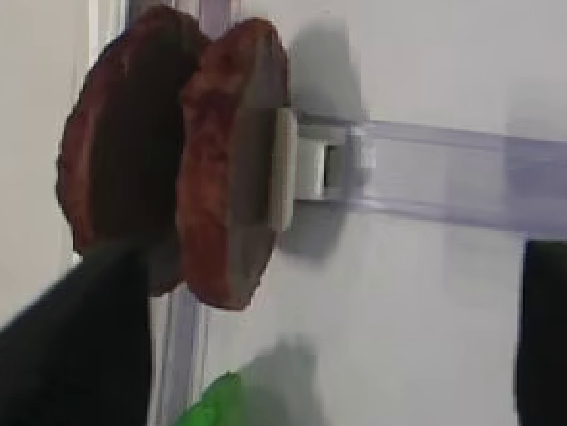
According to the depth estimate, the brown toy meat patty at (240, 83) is 26.1 cm from the camera.
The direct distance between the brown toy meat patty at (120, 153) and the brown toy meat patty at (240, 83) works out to 4.1 cm.
